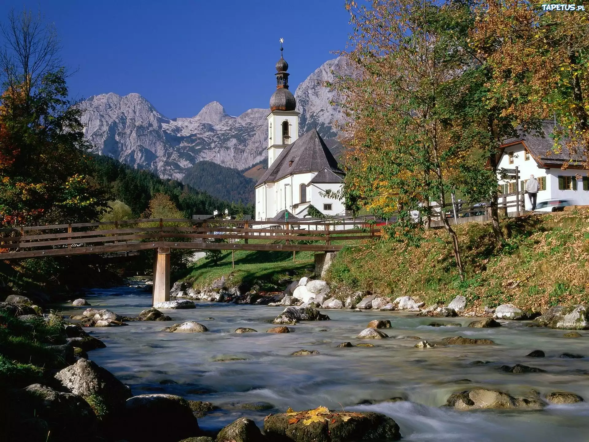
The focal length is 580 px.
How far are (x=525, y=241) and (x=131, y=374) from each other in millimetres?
16666

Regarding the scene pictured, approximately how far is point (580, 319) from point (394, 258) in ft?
38.7

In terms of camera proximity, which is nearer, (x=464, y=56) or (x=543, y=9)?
(x=543, y=9)

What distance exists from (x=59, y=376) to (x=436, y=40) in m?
18.7

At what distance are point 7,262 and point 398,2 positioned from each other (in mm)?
23642

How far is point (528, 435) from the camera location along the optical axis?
7160 millimetres

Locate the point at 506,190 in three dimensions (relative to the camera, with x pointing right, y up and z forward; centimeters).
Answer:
(1717, 247, 4684)

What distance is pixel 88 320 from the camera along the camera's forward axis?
18875mm

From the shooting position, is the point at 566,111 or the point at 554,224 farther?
the point at 554,224

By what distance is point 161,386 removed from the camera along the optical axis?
9.59 meters

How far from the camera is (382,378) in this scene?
10016 mm

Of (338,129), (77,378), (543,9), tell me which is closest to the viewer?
(77,378)

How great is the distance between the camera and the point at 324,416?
23.0 feet

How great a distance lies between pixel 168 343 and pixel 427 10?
14741 mm

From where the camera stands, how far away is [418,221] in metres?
22.6

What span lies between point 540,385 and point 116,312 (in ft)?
64.4

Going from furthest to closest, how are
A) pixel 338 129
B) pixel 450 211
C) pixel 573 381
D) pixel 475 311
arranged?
pixel 338 129
pixel 450 211
pixel 475 311
pixel 573 381

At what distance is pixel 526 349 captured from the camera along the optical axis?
1268 centimetres

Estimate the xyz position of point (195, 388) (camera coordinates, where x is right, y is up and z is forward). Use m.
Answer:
(-1.64, -2.77, 9.56)

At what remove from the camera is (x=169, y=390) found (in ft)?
30.8

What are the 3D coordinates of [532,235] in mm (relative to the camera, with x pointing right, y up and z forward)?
(9181, -563, 22359)

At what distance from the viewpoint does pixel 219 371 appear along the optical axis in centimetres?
1093

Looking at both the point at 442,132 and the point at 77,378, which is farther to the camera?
the point at 442,132
